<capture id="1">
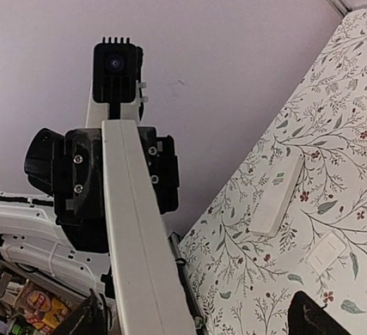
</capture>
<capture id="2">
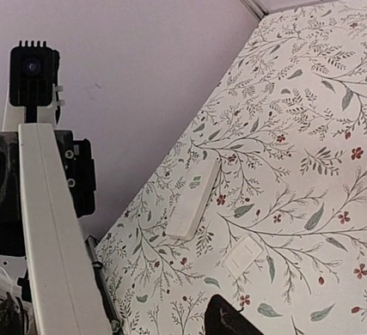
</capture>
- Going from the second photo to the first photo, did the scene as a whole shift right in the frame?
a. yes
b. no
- a
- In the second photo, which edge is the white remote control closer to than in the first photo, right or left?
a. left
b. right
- a
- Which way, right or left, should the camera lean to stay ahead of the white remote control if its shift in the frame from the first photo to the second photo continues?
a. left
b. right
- a
